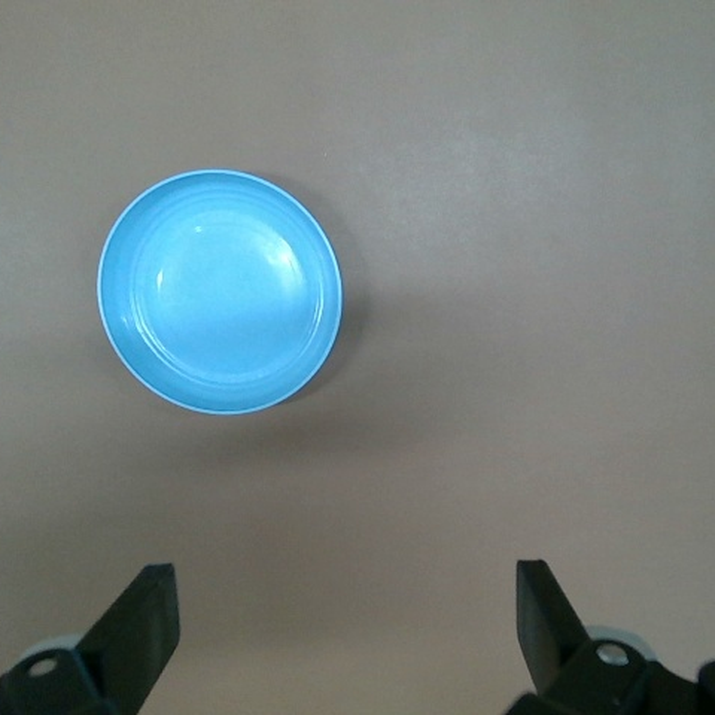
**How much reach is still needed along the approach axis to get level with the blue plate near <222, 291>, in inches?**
That'd be 13.0 in.

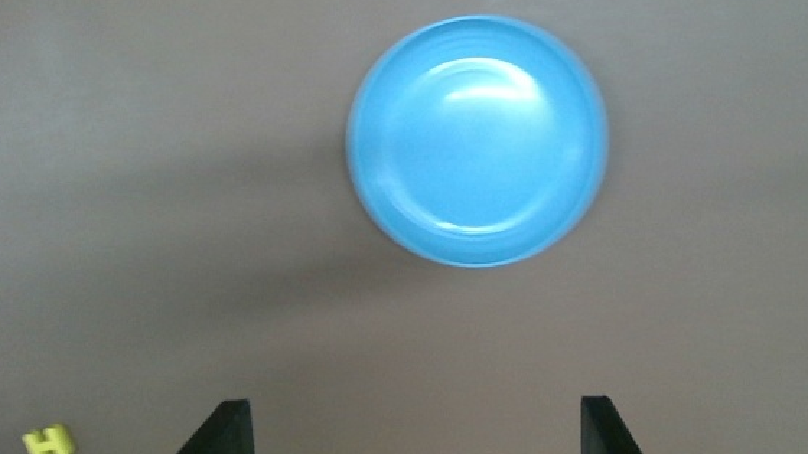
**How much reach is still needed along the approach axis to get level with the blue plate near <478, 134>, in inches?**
That'd be 11.8 in.

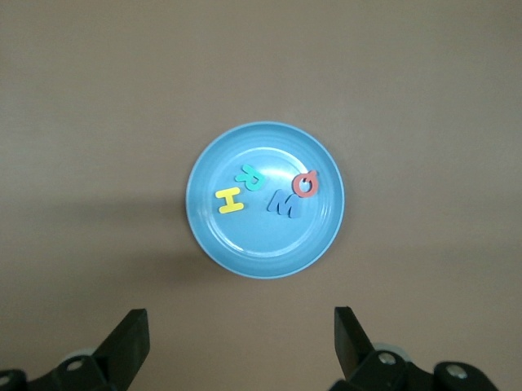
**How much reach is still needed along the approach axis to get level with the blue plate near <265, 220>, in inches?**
That'd be 10.0 in.

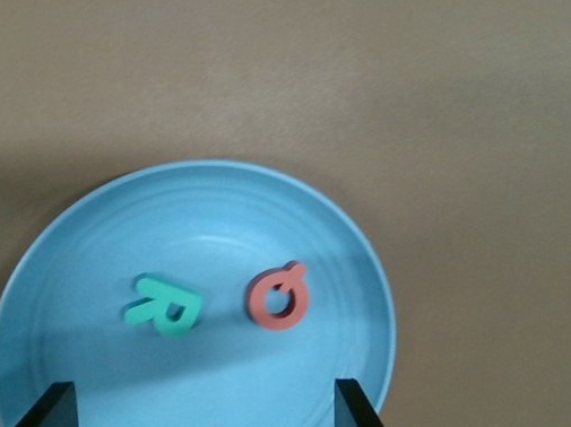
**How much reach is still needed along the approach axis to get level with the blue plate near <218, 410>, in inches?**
That'd be 2.8 in.

